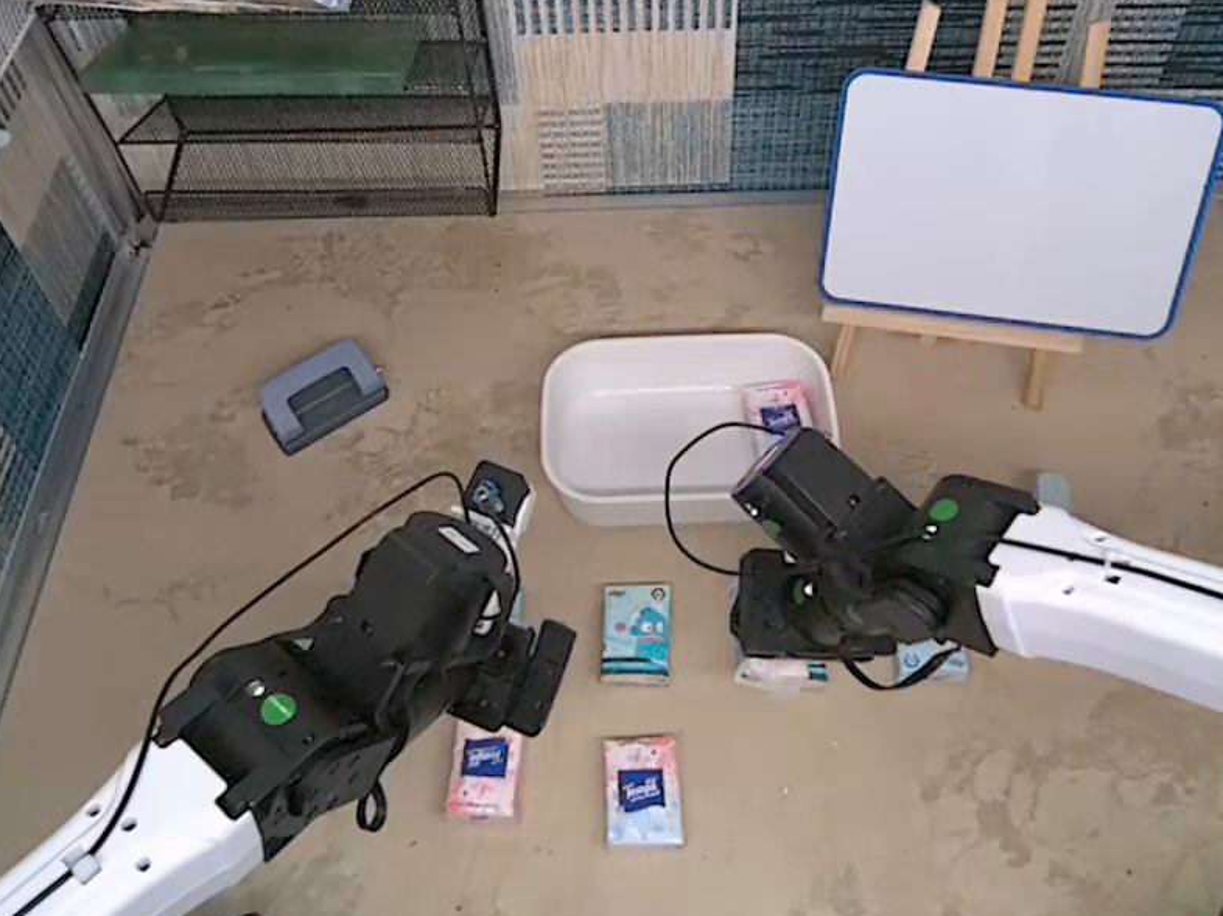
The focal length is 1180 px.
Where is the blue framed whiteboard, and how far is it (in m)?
(942, 193), 0.954 m
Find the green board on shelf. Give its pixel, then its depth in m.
(136, 53), 1.031 m
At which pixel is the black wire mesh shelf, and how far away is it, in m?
(263, 42), 1.093 m
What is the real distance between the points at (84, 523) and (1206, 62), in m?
1.118
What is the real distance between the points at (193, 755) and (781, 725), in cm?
49.5
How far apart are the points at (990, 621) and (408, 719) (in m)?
0.291
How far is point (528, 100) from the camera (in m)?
1.172
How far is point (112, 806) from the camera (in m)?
0.488
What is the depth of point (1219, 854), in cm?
82.9
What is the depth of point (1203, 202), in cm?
94.4
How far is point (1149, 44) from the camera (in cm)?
113.5
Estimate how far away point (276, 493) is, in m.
1.020
